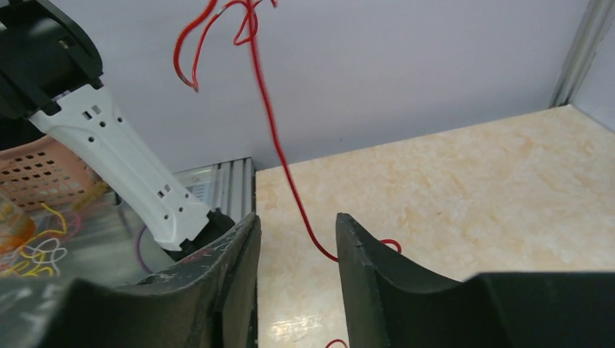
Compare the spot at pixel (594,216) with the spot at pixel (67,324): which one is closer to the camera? spot at pixel (67,324)
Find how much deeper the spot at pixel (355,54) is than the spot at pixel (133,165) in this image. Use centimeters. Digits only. 26.1
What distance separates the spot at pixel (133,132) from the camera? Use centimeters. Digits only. 34.0
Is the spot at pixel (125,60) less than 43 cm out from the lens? No.
